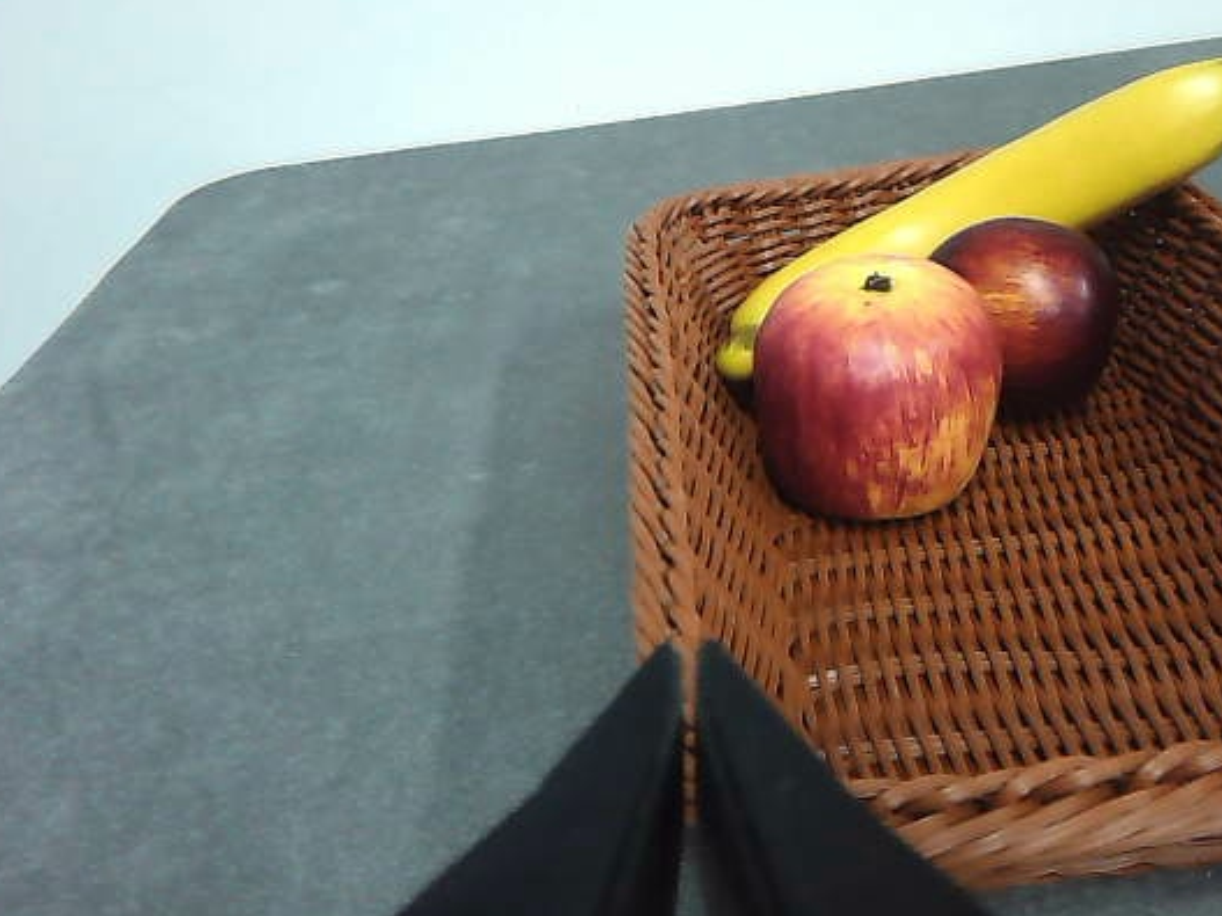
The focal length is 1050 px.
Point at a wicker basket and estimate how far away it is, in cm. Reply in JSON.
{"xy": [1128, 662], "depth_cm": 25.5}
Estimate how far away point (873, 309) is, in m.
0.28
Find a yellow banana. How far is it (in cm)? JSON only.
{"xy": [1139, 140], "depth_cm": 33.5}
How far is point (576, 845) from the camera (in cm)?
8.0
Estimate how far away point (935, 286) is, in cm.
28.8
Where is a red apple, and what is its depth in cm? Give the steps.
Position in the image: (875, 351)
Endpoints: (877, 256), (877, 518)
Span in pixels = 518 - 256 = 262 px
Physical span ~ 7.4 cm
Distance = focal length * physical span / span in pixels = 1050 * 7.4 / 262 = 29.7 cm
